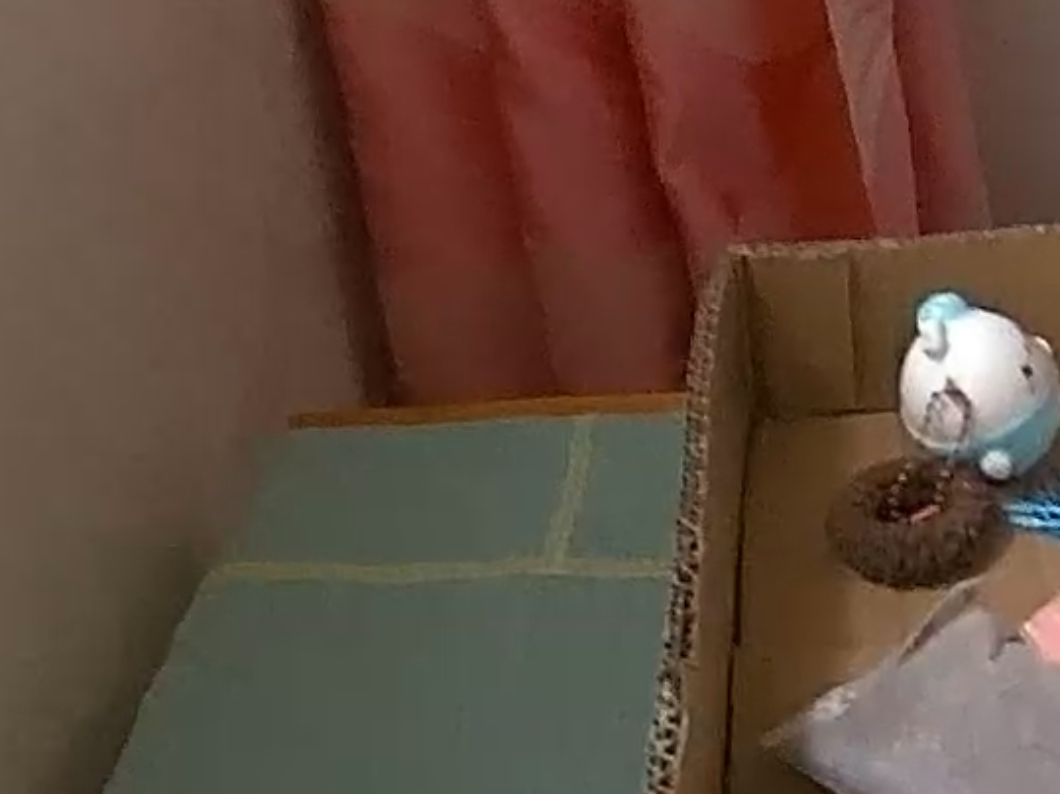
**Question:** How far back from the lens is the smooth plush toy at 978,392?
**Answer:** Around 395 mm

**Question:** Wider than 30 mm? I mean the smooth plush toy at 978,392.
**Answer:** Yes

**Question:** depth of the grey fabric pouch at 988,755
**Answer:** Around 312 mm

